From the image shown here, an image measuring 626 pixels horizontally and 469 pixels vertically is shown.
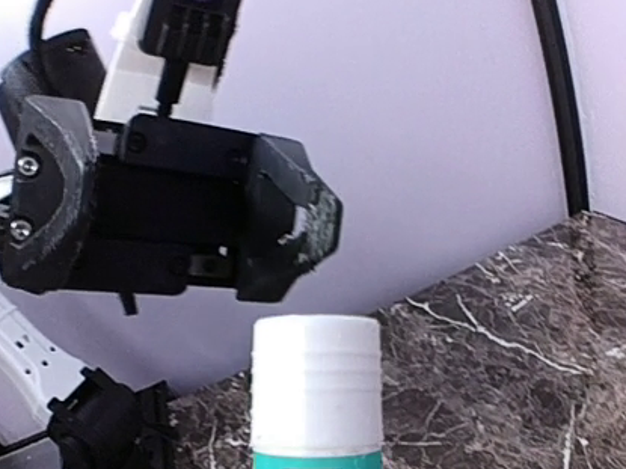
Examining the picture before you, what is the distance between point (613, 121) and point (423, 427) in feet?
1.77

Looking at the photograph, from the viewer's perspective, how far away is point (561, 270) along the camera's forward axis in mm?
635

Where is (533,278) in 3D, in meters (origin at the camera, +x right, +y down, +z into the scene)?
(0.291, 0.054, 0.641)

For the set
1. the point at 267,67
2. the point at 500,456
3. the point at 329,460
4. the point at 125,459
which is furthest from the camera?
the point at 267,67

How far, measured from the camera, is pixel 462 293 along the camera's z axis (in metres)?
0.67

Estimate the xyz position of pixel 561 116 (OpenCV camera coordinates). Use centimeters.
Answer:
(39.9, -19.6, 75.7)

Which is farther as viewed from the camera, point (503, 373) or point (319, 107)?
point (319, 107)

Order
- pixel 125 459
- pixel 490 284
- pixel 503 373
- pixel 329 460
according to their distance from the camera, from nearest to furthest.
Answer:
pixel 329 460 < pixel 125 459 < pixel 503 373 < pixel 490 284

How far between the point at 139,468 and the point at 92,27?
1.586 feet

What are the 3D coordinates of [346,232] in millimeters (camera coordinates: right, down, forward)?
(45, -2, 707)

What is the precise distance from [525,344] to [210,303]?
0.40 metres

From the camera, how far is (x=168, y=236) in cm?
20.0

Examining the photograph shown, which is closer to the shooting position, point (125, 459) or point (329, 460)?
point (329, 460)

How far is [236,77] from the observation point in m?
0.61

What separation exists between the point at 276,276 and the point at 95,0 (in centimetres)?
51.3

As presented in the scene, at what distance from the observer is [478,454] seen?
0.41 m

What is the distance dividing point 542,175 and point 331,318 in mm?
805

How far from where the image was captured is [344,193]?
0.69m

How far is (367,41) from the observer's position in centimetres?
64.6

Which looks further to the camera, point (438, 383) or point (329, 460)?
point (438, 383)

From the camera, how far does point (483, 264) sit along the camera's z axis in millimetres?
713

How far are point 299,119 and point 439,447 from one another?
0.42 meters

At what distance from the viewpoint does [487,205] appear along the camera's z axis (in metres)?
0.77
